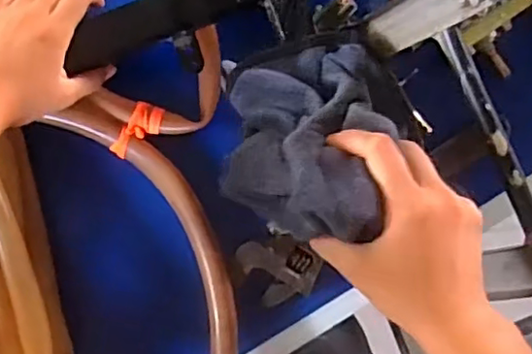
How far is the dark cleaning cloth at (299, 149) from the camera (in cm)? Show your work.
Opposite edges: (312, 46), (312, 241)
Actual span ≈ 12.1 cm
Span in pixels = 241 - 46 = 195 px
Focal length ≈ 610 px
Distance from the camera = focal length × actual span / span in pixels = 610 × 12.1 / 195 = 37.9 cm
